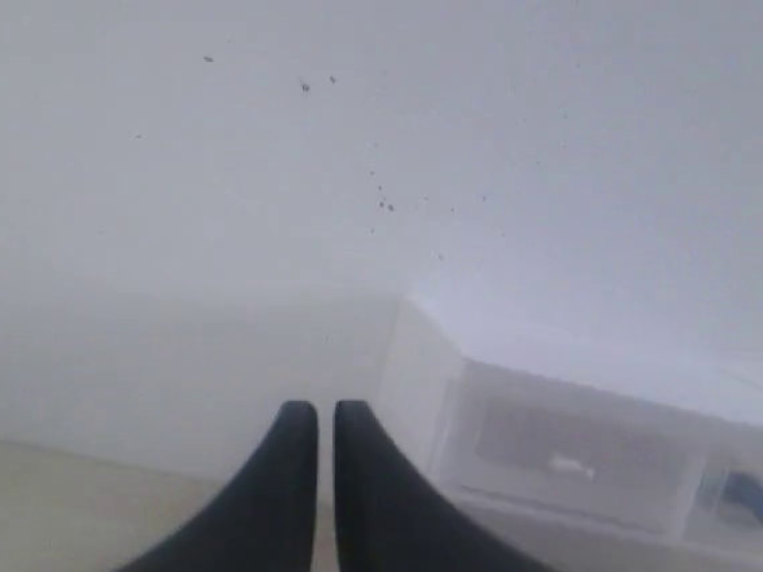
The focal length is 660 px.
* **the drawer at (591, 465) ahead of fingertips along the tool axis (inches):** 11
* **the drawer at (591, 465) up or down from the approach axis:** down
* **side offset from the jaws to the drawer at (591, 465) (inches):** right by 7
